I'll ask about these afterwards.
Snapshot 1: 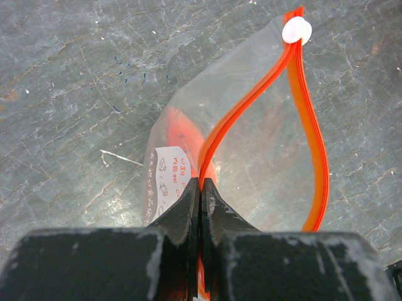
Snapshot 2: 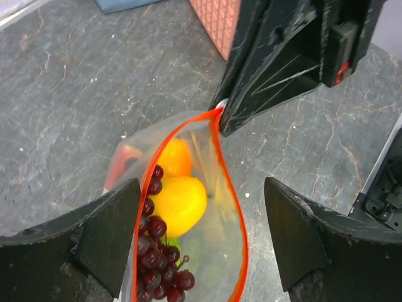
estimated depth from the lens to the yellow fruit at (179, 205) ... 10 in
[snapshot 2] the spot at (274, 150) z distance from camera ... 17 in
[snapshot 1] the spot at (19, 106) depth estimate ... 13 in
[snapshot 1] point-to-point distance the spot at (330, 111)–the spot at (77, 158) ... 16 in
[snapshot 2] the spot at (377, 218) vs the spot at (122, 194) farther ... the spot at (377, 218)
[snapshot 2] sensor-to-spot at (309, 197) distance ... 16 in
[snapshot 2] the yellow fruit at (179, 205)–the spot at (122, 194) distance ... 6 in
